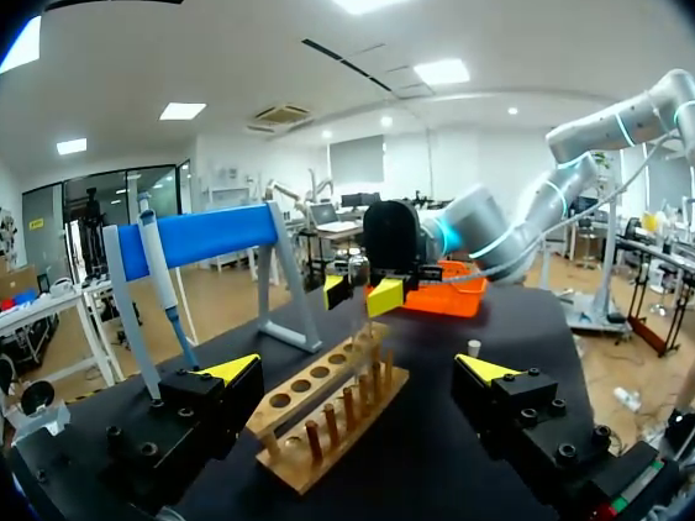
| farther of point [504, 204] and point [219, 85] | point [504, 204] |
| point [427, 174] distance from lens (m) | 5.1 |
| distant one of point [419, 204], point [294, 475] | point [419, 204] |
| est. distance point [219, 85] to point [419, 204] (m) | 3.8 |
